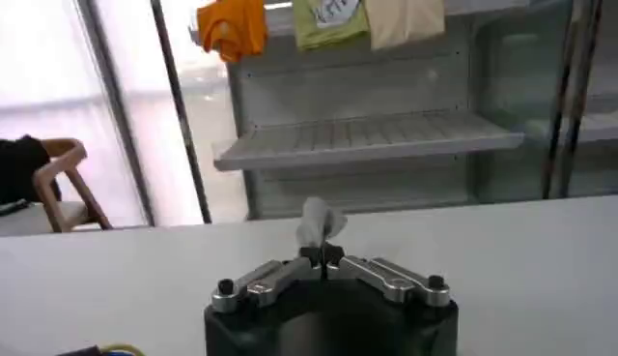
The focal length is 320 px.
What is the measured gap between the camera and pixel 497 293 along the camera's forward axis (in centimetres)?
26.8

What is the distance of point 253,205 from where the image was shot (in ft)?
4.576

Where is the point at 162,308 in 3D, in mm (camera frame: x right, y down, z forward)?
(-140, 115, 295)

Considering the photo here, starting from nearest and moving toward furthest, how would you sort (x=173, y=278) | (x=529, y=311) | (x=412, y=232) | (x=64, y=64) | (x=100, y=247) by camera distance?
(x=529, y=311) → (x=173, y=278) → (x=412, y=232) → (x=100, y=247) → (x=64, y=64)

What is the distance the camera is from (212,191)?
3.643 feet

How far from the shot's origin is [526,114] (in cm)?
91.3

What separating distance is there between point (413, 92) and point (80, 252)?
1.151 m

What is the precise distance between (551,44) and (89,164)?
2.081 meters

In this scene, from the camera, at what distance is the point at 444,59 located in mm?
1169

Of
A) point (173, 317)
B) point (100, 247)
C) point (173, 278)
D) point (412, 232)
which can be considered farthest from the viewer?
point (100, 247)

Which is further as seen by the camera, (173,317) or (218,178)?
(218,178)

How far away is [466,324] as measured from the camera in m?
0.242

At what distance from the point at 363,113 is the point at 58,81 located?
1.543 meters

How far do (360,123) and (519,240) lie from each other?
90.0 cm

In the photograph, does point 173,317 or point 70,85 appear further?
point 70,85

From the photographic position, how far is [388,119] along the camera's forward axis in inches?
47.19

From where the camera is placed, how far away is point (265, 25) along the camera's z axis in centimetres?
84.8

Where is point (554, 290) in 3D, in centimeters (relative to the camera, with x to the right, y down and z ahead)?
(20.2, 8.8, 26.3)

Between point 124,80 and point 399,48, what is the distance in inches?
50.91

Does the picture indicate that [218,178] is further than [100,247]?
Yes

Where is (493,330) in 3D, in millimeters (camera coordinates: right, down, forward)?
(134, 108, 234)

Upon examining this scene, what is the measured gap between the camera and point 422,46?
45.67 inches

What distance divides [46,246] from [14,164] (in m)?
1.434
